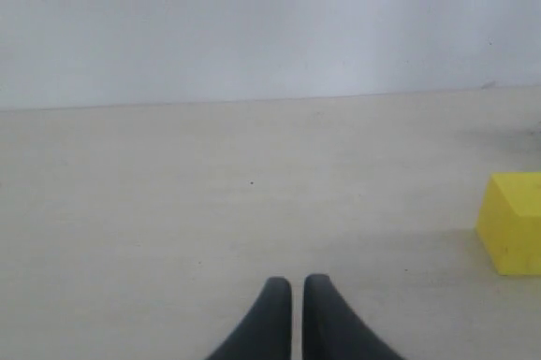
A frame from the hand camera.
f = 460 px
Input: The distance from the gripper fingertips to the yellow cube is what? No need to be exact. Don't use digits.
Output: Two hundred eighty-seven millimetres
